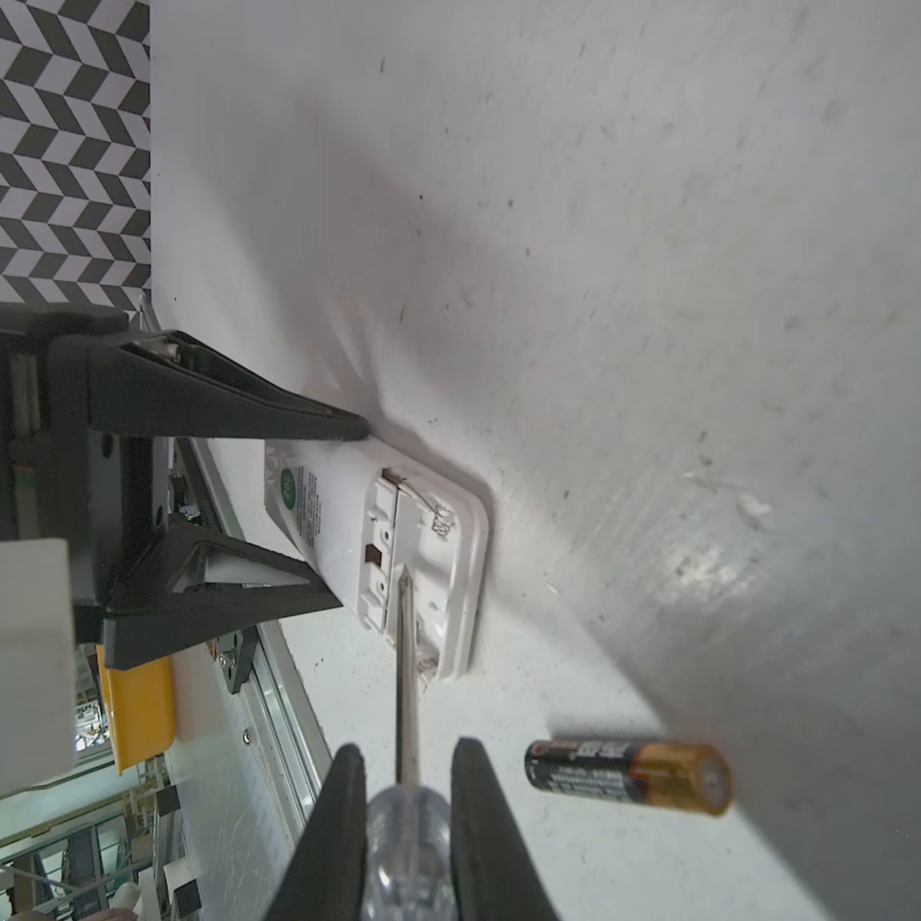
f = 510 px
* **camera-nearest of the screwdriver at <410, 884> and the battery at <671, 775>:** screwdriver
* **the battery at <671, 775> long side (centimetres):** 4.1
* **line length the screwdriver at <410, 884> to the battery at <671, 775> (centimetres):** 5.4
